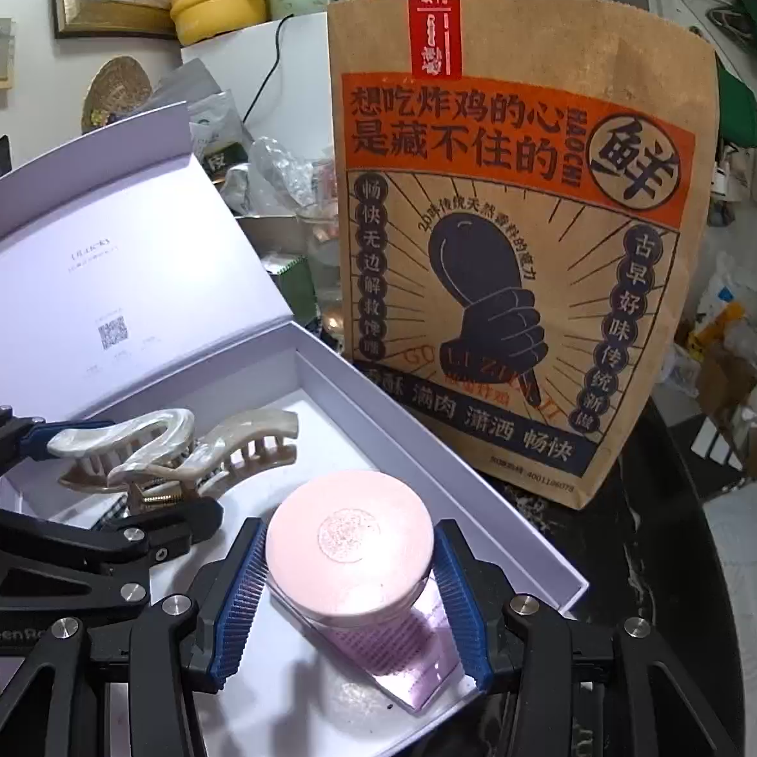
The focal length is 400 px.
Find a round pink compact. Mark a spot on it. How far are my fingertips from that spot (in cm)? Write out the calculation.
Where the fingertips would meet: at (354, 531), depth ≈ 12.9 cm
Round pink compact: at (350, 541), depth ≈ 10.8 cm
Forward = object depth − fingertip depth = 10.8 − 12.9 = -2.1 cm
Right of the fingertips ≈ -0.1 cm
Down from the fingertips ≈ -0.3 cm
Straight-line distance = √(forward² + right² + down²) = √((-2.1)² + (-0.1)² + (-0.3)²) = 2.1 cm
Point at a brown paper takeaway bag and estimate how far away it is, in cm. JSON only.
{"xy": [525, 149], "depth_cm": 10.6}
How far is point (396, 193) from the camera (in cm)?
14.7
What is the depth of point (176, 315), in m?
0.230
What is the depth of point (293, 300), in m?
0.308
